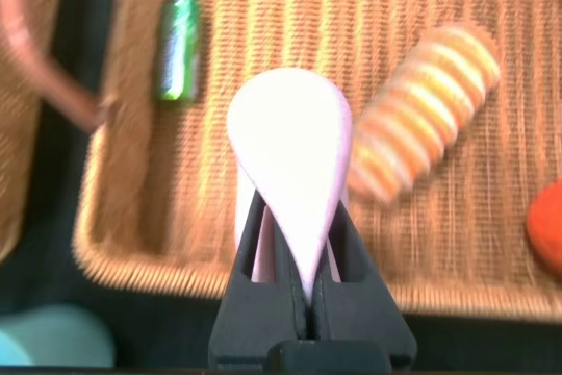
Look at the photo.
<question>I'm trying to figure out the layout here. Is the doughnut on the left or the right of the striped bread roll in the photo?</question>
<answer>left</answer>
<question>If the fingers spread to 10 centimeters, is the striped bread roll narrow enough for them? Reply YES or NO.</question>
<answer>YES</answer>
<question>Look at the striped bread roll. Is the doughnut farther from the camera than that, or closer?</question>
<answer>closer</answer>
